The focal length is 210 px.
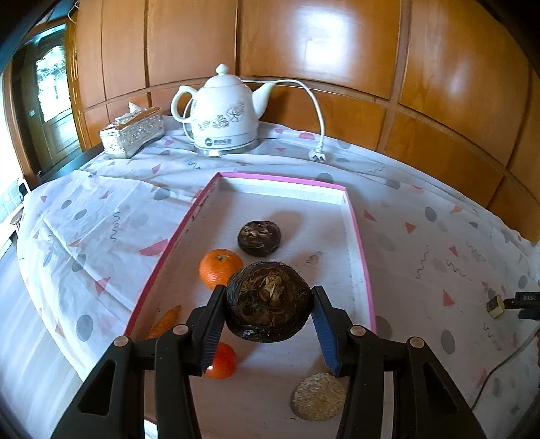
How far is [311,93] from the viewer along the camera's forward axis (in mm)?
335

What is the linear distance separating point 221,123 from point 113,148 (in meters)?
0.332

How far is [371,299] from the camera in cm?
15.6

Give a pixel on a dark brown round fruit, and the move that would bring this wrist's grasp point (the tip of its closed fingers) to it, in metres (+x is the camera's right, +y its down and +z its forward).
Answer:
(268,302), offset (0.000, -0.002, -0.033)

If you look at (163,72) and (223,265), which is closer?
(223,265)

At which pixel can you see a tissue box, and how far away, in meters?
(133, 132), 0.417 meters

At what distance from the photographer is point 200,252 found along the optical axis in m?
0.220

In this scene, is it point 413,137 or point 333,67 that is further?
point 413,137

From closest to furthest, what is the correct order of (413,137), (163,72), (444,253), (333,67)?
(444,253)
(333,67)
(413,137)
(163,72)

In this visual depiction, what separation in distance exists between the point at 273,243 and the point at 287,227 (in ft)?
0.169

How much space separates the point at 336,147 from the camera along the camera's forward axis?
0.437 meters

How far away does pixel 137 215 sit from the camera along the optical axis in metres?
0.268

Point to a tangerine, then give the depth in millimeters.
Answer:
(220, 268), 167 millimeters

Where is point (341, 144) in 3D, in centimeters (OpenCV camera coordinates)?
(17.0, -21.3, 43.2)

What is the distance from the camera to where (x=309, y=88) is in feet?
1.290

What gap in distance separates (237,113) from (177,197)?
0.206 metres

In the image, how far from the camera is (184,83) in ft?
1.594

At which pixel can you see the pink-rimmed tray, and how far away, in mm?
[355, 234], 215 mm

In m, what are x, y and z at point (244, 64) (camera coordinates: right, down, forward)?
(-0.060, -0.438, 0.397)

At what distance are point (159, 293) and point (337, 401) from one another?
172mm

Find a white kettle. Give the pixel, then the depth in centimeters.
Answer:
(224,115), 35.1 centimeters

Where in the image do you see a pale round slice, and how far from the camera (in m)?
[319, 397], 0.102 m

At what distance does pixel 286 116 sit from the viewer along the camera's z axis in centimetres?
46.0
